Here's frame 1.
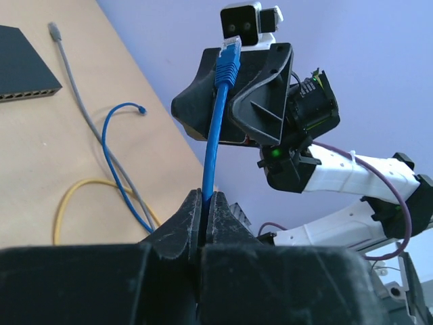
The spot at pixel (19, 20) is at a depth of 17.0 in.
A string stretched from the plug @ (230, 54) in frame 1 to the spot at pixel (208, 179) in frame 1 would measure 3.3 in.
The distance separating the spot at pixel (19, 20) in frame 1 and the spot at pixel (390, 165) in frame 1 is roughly 25.3 in.
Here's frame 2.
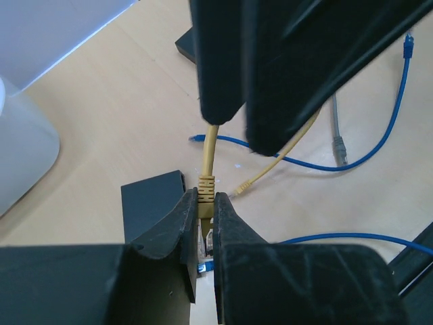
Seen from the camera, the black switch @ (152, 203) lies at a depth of 15.6 in.
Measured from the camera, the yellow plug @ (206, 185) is 5.4 in away.
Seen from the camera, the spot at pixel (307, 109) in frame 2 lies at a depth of 3.3 in.
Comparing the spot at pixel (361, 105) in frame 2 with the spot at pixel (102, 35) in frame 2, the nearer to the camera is the spot at pixel (361, 105) in frame 2.
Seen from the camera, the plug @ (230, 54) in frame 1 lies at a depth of 6.6 in.
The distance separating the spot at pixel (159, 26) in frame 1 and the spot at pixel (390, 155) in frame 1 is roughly 29.4 in.
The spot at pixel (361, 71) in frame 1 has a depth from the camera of 27.1 in.
